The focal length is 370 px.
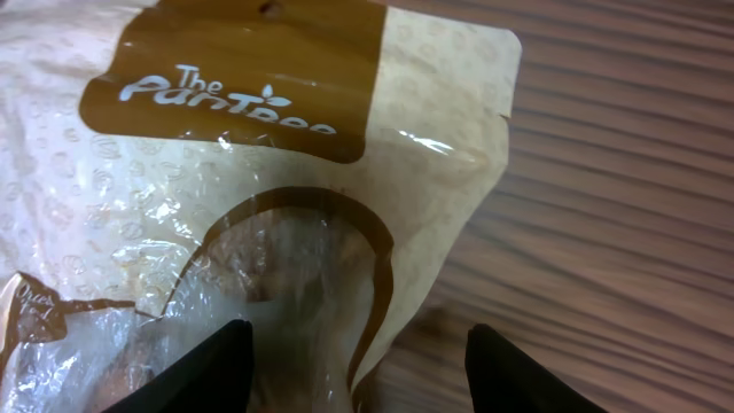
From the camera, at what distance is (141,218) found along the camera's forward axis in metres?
0.110

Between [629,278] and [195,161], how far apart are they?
0.140 m

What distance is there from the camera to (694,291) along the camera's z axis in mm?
117

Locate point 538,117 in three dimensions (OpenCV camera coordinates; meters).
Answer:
(0.056, -0.028, 0.118)

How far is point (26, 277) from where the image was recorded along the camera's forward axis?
0.110 metres

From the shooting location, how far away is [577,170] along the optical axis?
4.63 inches

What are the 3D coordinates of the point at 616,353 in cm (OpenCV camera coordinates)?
(8.0, 4.7, 11.7)

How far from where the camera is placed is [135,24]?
0.385 ft

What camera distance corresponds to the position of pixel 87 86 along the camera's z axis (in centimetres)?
11.4

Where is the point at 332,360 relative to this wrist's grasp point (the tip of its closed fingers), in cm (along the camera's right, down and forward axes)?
(-0.9, 1.2, 1.8)

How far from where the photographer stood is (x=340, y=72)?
11.5cm

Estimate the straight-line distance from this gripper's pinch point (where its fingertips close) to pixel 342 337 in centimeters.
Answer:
2.0

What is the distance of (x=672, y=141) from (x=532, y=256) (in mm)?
58

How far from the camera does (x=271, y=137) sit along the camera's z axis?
0.372ft

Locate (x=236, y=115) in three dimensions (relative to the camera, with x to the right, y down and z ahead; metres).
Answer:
(-0.039, -0.027, 0.114)

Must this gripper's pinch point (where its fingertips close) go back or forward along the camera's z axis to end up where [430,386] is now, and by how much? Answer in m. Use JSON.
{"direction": "forward", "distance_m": 0.022}

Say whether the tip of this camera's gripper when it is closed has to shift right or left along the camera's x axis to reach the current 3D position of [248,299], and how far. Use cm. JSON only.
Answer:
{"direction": "left", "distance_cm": 3.4}

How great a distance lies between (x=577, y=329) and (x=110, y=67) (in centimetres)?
16.9

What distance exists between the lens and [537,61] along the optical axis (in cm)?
11.8

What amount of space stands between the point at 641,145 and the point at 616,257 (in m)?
0.037

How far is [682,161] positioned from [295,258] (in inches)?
4.97

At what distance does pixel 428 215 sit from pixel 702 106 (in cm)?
9.5
